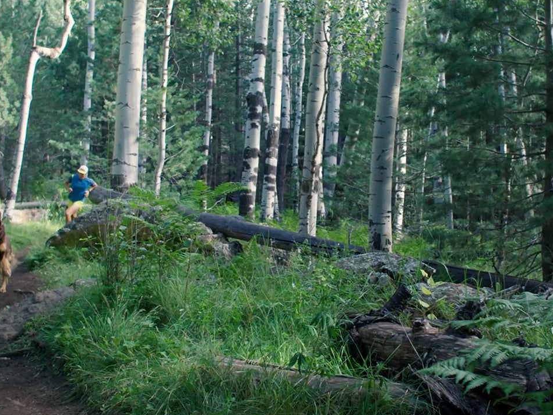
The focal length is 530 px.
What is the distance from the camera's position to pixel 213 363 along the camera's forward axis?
146 inches

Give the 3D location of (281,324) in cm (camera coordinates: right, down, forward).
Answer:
(5, 105, 477)

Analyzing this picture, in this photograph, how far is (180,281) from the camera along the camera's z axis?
5.48 metres

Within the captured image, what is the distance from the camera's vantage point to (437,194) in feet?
50.2

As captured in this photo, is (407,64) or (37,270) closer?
(37,270)

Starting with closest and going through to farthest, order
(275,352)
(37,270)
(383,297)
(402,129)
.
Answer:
(275,352) < (383,297) < (37,270) < (402,129)

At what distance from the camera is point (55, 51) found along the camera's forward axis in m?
13.7

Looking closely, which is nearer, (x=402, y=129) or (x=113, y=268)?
(x=113, y=268)

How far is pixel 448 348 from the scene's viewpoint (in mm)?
3396

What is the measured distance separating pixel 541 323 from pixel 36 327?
506 cm

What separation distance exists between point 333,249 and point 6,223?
1037cm

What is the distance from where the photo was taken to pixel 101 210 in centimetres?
964

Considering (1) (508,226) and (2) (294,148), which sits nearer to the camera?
(1) (508,226)

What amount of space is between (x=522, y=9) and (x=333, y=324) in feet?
24.1

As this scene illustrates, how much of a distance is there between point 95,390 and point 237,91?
1419 inches

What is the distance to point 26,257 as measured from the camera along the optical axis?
1023cm

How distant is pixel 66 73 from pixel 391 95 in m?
22.8

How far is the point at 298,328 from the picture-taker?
15.4 feet

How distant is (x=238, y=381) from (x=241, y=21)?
114 ft

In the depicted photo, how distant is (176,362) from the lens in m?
3.98

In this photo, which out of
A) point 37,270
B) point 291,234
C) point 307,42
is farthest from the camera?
point 307,42

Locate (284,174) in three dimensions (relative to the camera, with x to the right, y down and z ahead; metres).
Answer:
(0.48, -1.96, 31.47)

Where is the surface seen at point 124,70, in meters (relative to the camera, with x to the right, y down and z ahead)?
(-2.75, -2.47, 9.39)
